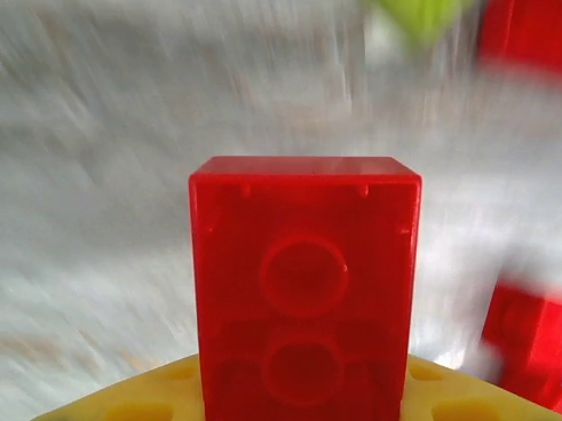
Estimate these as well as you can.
The camera's distance to point <321, 239> comes out to 6.2 cm.
The Euclidean distance from point <119, 161> to point <321, 239> measures 13.5 cm.
A straight line from point <342, 229> to point <94, 79> would be 14.9 cm long.
Point <436, 86> is at a depth of 19.8 cm.
The depth of point <94, 79> is 17.5 cm.
